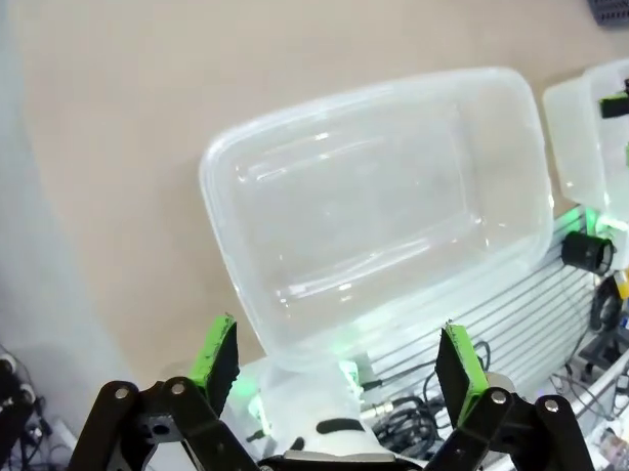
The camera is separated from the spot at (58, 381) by 114.6cm.
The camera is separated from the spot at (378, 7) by 36.7cm.
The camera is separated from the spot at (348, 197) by 39.8cm.
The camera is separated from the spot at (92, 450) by 7.1cm.
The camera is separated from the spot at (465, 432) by 8.3cm.
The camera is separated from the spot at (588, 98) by 34.0cm.
